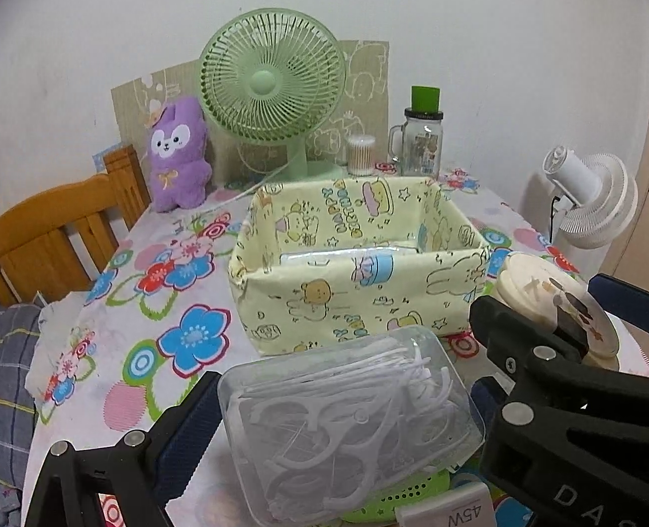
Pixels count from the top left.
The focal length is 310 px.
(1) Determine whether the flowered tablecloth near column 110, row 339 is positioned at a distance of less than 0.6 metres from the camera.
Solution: Yes.
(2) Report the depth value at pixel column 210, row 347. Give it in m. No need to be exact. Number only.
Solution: 0.28
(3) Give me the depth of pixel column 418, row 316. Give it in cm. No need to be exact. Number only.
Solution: 25
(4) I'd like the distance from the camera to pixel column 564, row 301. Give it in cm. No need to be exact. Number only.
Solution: 10
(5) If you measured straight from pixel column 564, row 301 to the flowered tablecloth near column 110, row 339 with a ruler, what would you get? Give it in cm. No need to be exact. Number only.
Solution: 42
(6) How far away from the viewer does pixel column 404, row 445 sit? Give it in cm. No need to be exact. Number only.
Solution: 9
